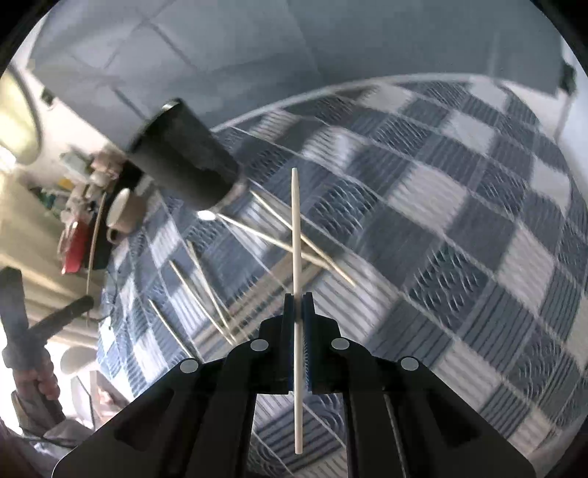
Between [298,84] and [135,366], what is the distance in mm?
610

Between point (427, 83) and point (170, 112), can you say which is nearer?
point (170, 112)

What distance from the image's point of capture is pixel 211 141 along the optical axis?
0.273 m

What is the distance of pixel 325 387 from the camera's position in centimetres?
6.6

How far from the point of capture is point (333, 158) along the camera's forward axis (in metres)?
0.291

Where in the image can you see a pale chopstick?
[297, 257]

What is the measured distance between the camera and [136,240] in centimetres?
42.9

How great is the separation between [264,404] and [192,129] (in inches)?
13.21

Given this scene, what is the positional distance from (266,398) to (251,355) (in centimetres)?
18.4

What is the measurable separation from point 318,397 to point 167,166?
1.034 ft

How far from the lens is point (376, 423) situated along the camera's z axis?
0.043 m

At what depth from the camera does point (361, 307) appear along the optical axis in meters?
0.209

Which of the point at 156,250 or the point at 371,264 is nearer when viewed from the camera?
the point at 371,264

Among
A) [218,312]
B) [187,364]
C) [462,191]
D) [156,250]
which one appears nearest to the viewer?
[187,364]

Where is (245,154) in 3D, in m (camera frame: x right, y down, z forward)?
(-0.084, -0.159, 0.371)

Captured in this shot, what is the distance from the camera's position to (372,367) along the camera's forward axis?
6.6 centimetres

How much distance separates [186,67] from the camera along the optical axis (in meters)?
0.292

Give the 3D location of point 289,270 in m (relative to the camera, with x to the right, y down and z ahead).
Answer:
(-0.004, 0.029, 0.254)
